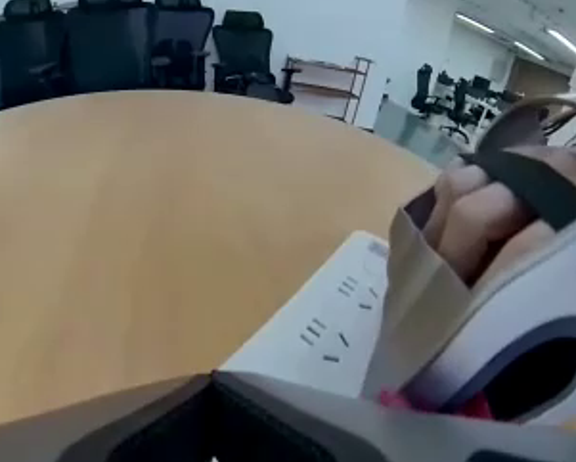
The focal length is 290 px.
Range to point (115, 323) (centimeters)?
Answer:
15.6 centimeters.
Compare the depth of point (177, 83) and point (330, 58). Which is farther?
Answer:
Point (330, 58).
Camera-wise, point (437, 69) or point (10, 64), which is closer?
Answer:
Point (10, 64).
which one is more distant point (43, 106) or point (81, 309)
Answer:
Point (43, 106).
